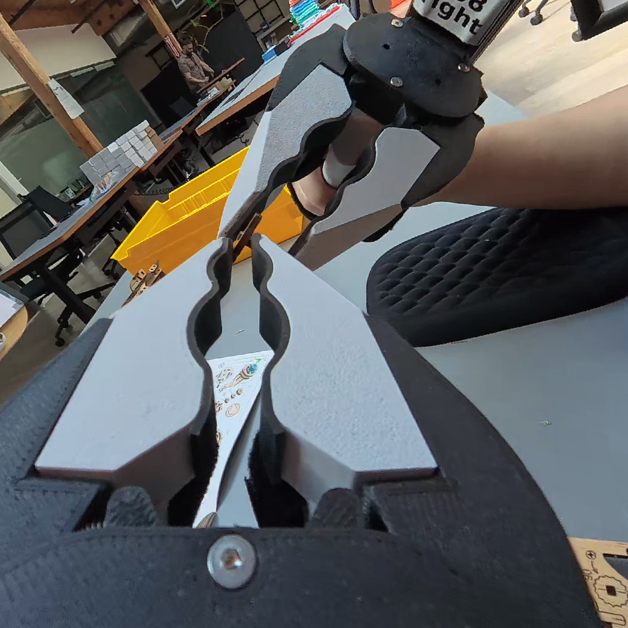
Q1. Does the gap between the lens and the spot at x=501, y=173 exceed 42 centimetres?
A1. No.

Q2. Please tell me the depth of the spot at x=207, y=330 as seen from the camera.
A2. 10 centimetres.

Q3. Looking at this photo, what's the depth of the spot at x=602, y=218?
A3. 31 centimetres.

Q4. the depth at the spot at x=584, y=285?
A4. 28 centimetres.

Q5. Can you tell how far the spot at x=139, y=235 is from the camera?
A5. 66 centimetres.

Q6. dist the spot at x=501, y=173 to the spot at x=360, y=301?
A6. 15 centimetres.

